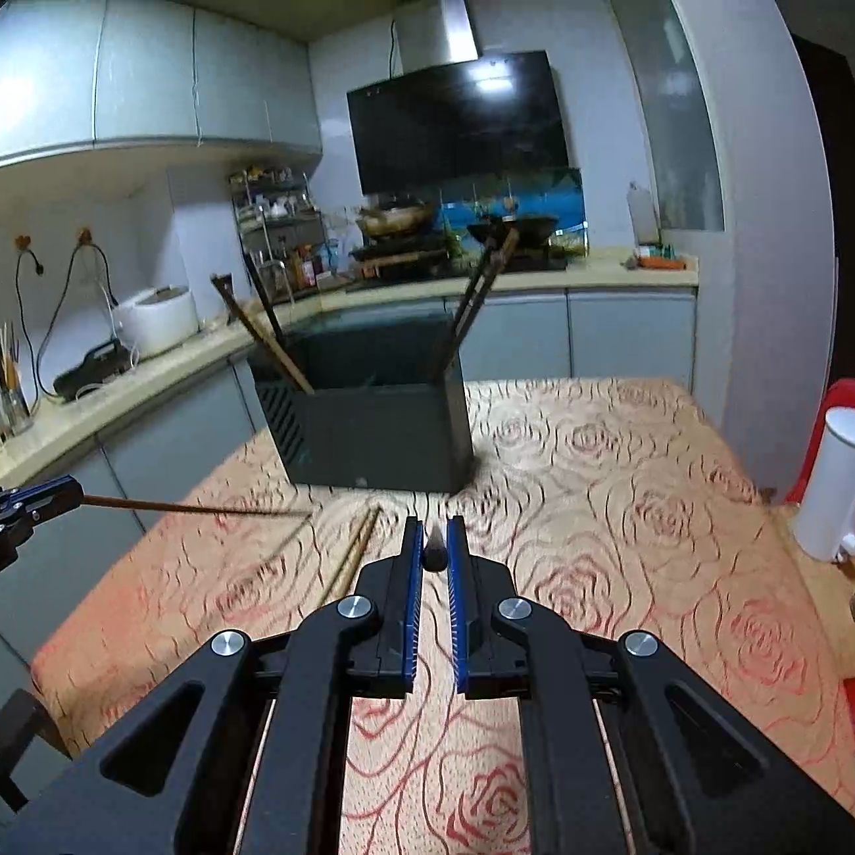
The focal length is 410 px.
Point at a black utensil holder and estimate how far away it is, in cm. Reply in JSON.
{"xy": [373, 425], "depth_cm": 37.6}
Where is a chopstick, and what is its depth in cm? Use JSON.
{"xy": [341, 580], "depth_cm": 30.5}
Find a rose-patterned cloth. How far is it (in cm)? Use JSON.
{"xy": [619, 509], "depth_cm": 32.5}
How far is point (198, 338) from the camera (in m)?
1.112
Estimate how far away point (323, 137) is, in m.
1.483
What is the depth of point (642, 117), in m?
1.071
